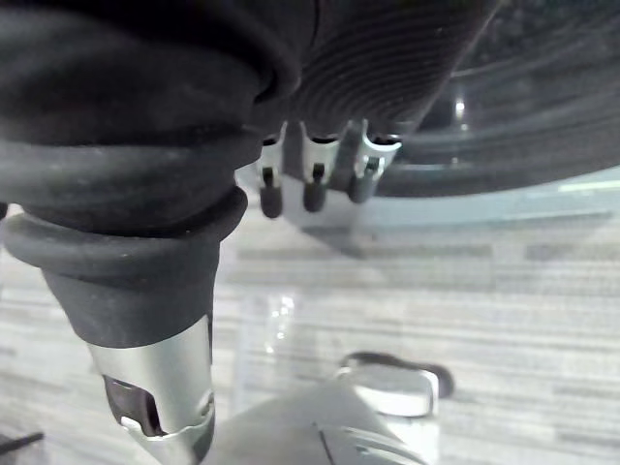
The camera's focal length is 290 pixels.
From the camera, how far is point (299, 298)? Measure in millimeters. No need to be exact. Just the number. Answer: 640
Point (419, 338) from point (78, 136), distance? Measure in millimeters. No need to be exact. Just the number. Answer: 600
How far away does point (175, 415) sit from the point where this was shot? Measure in millimeters. No need to be exact. Just the number. Answer: 103
How far away from the viewer does point (364, 449) sit? Measure in millimeters. No need to be exact. Just the number. Answer: 181
How far from the camera would you say point (419, 338) is? Measure in millimeters. No need to be exact. Just the number. Answer: 554
How far does the camera sit from point (78, 136)? Measure in millimeters. No need to be exact. Just the number. Answer: 57
How far off is point (428, 263) from whoever took this picture? Measure in millimeters. No need to be exact. Just the number. Answer: 556
Can you tell how far point (340, 123) is from the camera? Measure in millimeters. No need to be exact. Just the number. Answer: 115
